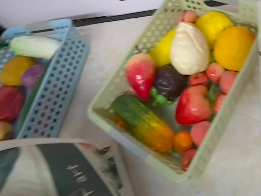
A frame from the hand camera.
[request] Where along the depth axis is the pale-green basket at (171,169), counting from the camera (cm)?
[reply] 30.6 cm
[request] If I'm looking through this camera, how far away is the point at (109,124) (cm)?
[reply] 38.2 cm
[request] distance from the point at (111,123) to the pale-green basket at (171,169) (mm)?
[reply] 134 mm
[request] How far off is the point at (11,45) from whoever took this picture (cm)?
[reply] 63.4 cm
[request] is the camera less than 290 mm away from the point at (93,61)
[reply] No
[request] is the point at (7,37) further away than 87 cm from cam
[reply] No
